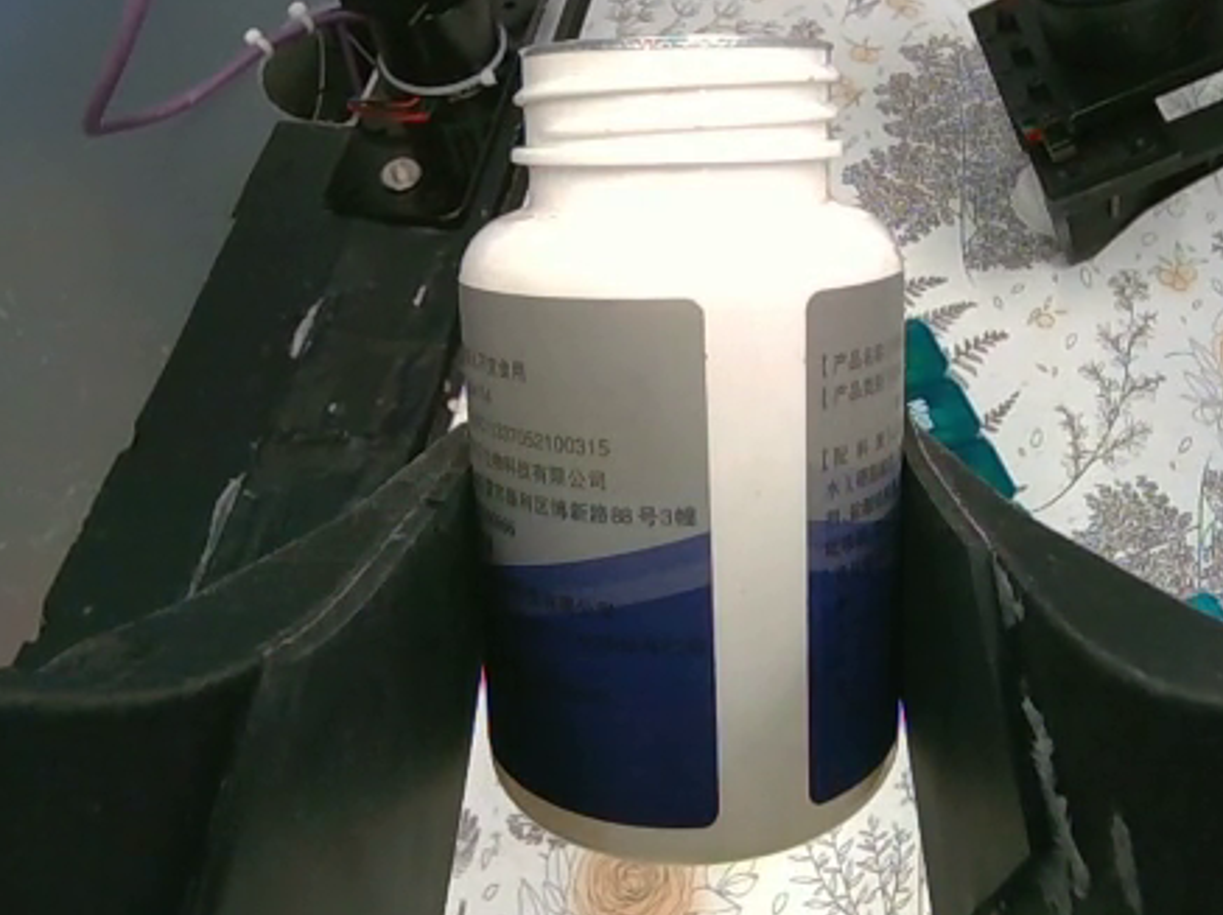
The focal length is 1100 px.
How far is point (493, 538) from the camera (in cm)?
11.8
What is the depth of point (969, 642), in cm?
10.2
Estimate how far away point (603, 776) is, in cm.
11.3
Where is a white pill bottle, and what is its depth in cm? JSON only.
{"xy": [684, 323], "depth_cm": 10.3}
